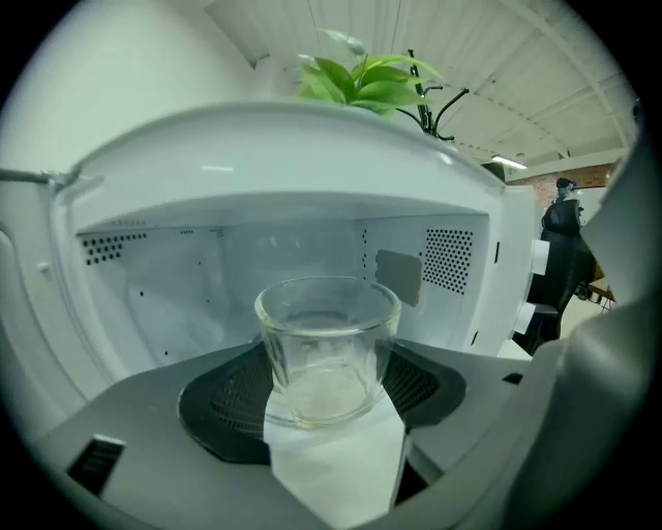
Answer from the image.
Input: Point to the white microwave.
Output: (260,166)
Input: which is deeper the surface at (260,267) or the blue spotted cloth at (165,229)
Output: I don't see any blue spotted cloth in this image.
